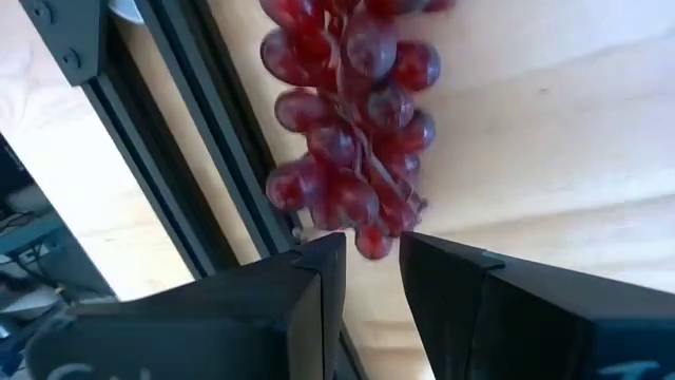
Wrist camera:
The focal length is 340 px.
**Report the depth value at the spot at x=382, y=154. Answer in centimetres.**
12.0 cm

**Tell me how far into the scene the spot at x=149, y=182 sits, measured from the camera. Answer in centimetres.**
18.0 cm

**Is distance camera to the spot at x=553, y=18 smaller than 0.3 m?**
yes

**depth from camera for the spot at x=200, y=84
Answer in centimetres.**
14.5 cm

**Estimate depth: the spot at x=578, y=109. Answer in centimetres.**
12.3 cm

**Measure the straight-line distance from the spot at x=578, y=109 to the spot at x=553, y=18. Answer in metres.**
0.033 m

